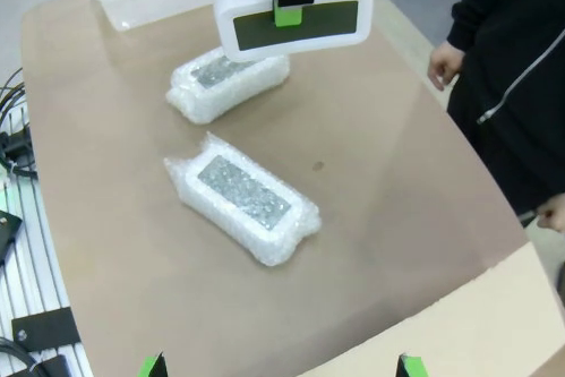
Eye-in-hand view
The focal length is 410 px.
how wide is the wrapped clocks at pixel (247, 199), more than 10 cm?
no

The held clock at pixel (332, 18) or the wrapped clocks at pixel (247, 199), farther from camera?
The farther one is the wrapped clocks.

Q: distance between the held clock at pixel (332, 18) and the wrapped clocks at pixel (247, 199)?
That's roughly 21.6 cm.

